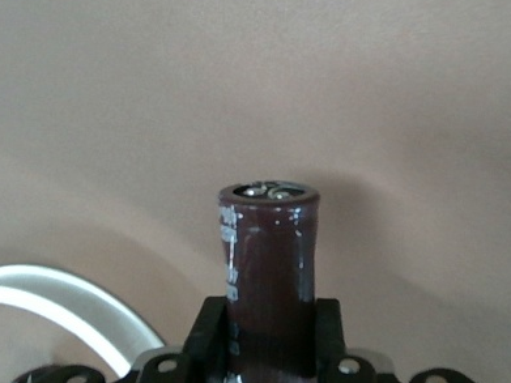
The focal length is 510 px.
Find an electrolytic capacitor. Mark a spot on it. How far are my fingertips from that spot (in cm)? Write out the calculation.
Where the fingertips would meet: pixel (270, 344), depth ≈ 16.4 cm
Electrolytic capacitor: pixel (269, 293), depth ≈ 14.1 cm
Forward = object depth − fingertip depth = 14.1 − 16.4 = -2.3 cm
Right of the fingertips ≈ 0.1 cm
Down from the fingertips ≈ -2.3 cm
Total distance = √(forward² + right² + down²) = √((-2.3)² + 0.1² + (-2.3)²) = 3.3 cm
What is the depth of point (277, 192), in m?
0.151
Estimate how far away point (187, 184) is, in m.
0.211
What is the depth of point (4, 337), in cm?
25.8
